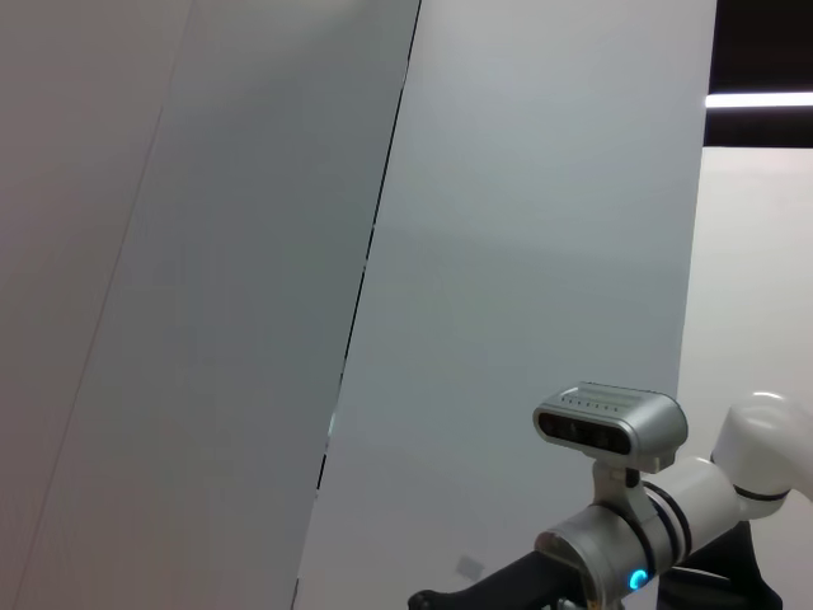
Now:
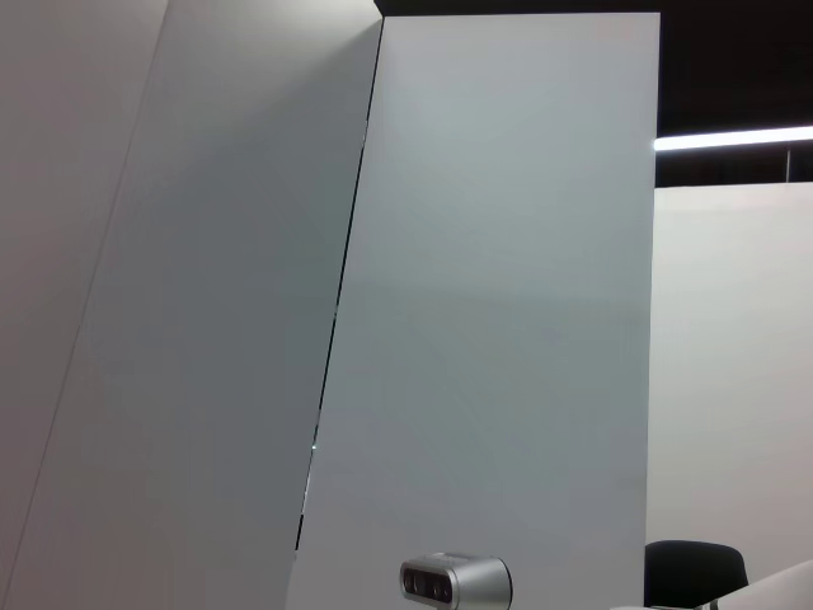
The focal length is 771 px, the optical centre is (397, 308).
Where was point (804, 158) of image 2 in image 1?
out of view
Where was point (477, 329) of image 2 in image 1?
[508, 287]
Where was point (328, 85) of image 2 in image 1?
[369, 26]
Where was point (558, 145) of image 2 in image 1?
[604, 100]
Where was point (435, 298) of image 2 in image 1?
[467, 252]
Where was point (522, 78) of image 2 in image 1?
[571, 27]
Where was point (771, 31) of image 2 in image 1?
out of view
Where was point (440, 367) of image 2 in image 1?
[469, 324]
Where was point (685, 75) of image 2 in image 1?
[733, 31]
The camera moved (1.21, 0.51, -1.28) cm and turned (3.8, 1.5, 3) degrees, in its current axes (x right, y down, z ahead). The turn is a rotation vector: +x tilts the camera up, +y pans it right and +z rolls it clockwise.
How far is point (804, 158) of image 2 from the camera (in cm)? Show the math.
Same point in image 1: out of view, so can't triangulate
Depth by eye ~ 434.8 cm
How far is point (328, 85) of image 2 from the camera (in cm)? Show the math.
Same point in image 1: (369, 26)
Lens distortion: small
Without the rotation = (369, 26) rotated by (-3.8, -1.5, -3) degrees = (336, 85)
Disparity in x = 336 - 328 = 8 px, too small to triangulate
Depth by eye ~ 105.0 cm
